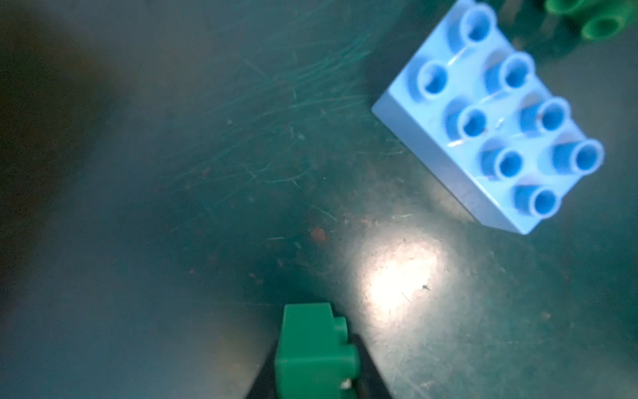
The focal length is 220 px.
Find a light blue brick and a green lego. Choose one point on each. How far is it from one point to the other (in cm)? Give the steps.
Light blue brick: at (468, 107), depth ≈ 6.6 cm
Green lego: at (317, 366), depth ≈ 6.7 cm
Difference across the image ≈ 8.5 cm
Depth difference = 6.7 − 6.6 = 0.1 cm
Straight-line distance = √(difference across the image² + depth difference²) = √(8.5² + 0.1²) = 8.5 cm
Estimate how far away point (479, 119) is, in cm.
6.8
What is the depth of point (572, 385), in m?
0.105
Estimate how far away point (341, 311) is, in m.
0.096
